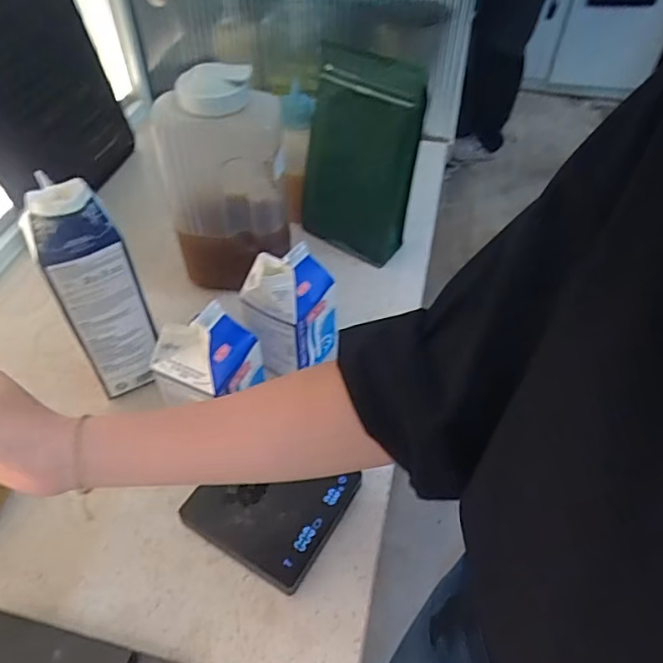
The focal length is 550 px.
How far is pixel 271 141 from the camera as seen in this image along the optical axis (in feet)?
1.790

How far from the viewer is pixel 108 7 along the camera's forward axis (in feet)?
2.477

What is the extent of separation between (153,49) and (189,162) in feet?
1.780

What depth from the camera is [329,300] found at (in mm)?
557

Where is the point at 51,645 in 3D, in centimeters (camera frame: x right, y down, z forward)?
(-20.7, 23.3, 40.5)

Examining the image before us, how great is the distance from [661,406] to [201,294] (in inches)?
21.17

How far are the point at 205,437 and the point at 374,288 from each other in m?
0.388

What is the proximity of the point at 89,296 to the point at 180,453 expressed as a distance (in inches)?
8.04

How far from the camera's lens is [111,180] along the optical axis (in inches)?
33.86

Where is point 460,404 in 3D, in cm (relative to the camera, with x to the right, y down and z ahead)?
(7.1, 4.0, 30.0)

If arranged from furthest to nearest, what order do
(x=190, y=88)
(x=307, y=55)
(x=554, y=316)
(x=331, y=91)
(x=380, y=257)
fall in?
1. (x=307, y=55)
2. (x=380, y=257)
3. (x=331, y=91)
4. (x=190, y=88)
5. (x=554, y=316)

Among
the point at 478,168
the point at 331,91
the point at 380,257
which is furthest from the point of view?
the point at 478,168

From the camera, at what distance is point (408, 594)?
3.968ft

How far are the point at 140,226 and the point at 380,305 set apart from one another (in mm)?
360

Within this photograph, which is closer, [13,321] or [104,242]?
[104,242]

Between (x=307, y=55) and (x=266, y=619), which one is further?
(x=307, y=55)

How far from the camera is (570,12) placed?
205.7cm

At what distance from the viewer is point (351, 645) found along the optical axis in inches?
17.12

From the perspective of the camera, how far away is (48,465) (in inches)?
12.70

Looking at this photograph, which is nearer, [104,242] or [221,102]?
[104,242]

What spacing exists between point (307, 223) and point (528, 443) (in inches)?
19.50

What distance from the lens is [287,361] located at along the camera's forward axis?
57.3cm

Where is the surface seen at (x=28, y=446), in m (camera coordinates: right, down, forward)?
(-0.175, 0.066, 0.316)
